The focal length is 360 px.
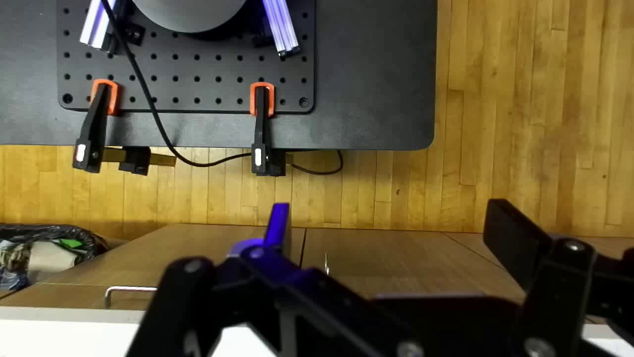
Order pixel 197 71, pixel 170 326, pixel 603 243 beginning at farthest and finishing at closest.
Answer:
pixel 603 243, pixel 197 71, pixel 170 326

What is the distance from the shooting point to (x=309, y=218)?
1.26 metres

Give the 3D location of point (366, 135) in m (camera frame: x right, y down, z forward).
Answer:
(0.057, -0.049, 0.446)

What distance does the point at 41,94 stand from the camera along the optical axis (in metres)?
0.44

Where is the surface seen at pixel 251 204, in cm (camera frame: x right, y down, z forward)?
(-23.8, 10.5, 125.8)

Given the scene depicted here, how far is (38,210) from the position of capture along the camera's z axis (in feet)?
4.15

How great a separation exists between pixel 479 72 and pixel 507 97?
0.13m

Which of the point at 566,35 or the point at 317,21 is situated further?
the point at 566,35

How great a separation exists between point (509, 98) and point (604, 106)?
32.7cm

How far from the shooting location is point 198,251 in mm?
844

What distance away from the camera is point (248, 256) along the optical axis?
0.11m

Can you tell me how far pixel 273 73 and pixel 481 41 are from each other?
1.07 m

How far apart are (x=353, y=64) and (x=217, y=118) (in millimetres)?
178

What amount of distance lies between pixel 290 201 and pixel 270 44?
86.4 centimetres

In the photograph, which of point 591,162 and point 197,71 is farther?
point 591,162

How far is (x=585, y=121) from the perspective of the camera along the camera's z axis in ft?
4.11

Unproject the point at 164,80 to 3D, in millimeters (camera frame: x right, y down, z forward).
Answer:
(-186, -112, 431)

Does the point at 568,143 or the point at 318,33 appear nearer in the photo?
the point at 318,33

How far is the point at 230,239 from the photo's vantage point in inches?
39.46

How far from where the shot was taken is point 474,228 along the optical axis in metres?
1.26

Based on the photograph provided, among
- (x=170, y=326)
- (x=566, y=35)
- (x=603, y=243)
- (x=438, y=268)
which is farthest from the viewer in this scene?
(x=566, y=35)

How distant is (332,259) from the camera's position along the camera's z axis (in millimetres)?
818

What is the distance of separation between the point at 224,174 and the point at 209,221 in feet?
0.57
